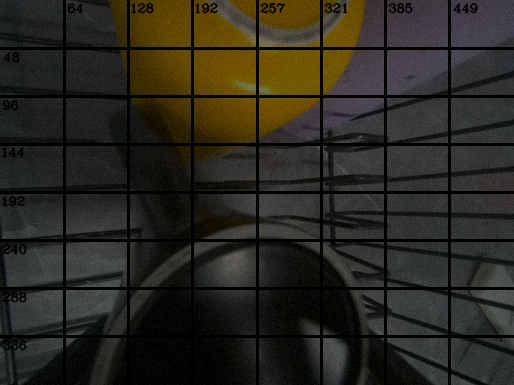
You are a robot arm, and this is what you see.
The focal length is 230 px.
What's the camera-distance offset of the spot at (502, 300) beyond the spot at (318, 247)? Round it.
10 inches
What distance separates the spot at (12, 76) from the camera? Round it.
5 inches
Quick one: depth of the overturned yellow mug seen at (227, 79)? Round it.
2 inches
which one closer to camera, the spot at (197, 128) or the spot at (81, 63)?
the spot at (197, 128)
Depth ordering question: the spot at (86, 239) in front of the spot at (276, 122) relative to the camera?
no
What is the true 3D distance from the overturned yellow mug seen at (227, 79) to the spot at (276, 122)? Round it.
1 inch
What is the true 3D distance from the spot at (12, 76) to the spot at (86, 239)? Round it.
4 inches
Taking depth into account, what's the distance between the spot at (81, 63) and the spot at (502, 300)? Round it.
20 inches
